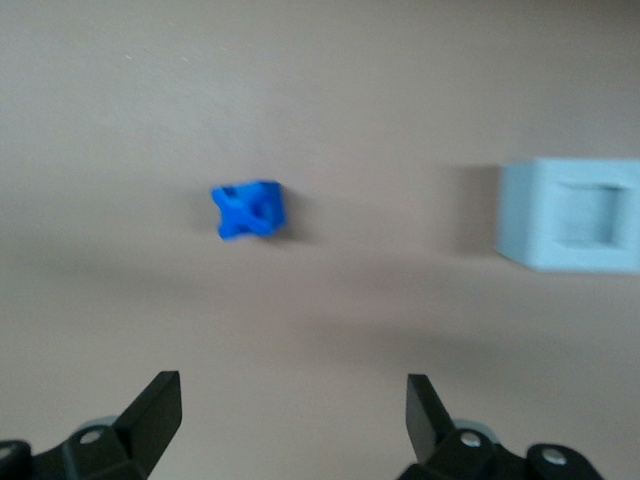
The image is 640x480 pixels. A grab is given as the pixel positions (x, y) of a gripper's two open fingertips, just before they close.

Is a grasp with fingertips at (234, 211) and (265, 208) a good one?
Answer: No

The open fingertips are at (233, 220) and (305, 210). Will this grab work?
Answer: No

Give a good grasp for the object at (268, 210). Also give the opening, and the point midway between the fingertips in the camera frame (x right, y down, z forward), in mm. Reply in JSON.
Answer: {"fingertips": [[214, 214], [285, 204]], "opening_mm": 67, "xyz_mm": [-68, -28, 351]}

